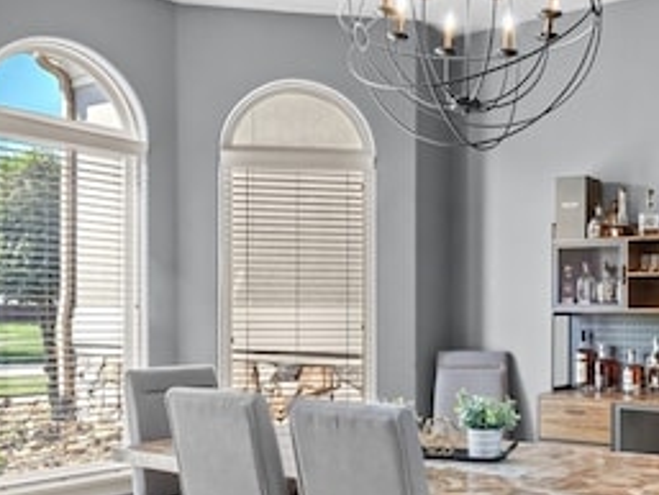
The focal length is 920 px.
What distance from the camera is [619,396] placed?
4479 mm

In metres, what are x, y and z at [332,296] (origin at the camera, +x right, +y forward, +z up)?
(0.03, 5.50, -0.29)

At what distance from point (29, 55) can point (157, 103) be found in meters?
0.68

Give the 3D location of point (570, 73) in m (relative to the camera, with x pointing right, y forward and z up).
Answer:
(1.37, 5.16, 1.00)

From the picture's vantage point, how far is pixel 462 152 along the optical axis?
569 cm

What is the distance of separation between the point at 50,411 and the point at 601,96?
10.9 ft

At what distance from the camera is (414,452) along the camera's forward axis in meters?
2.29

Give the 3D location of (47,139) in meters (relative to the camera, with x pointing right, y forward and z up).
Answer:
(-1.36, 4.97, 0.52)

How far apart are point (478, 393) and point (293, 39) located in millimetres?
2303

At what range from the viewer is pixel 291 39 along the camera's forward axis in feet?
18.1

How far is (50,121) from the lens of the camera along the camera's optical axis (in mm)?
4963

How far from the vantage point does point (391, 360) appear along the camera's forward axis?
17.8 ft

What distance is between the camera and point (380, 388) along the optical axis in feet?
17.9

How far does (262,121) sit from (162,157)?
60 centimetres

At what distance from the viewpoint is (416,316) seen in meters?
5.39

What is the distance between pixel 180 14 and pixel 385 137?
1.32 meters

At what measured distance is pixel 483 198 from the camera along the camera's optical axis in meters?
5.57

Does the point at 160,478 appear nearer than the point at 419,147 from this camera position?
Yes

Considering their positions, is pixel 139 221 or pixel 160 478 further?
pixel 139 221

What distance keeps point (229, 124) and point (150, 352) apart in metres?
1.36
